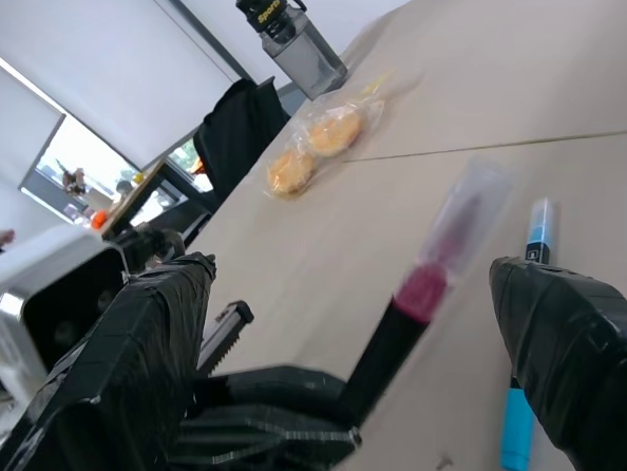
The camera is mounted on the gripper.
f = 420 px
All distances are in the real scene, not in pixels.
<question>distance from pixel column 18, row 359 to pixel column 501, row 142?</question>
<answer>Roughly 30.0 centimeters.</answer>
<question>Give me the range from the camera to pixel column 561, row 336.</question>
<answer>Estimated at 7.2 centimeters.</answer>
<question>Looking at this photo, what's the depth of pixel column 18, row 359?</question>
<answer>Maybe 12.9 centimeters.</answer>
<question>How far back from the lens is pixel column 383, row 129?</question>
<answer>Roughly 45.1 centimeters from the viewpoint.</answer>
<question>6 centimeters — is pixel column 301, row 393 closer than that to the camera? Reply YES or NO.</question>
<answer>NO</answer>
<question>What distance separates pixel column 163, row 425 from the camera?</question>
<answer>It's 6.8 centimeters away.</answer>
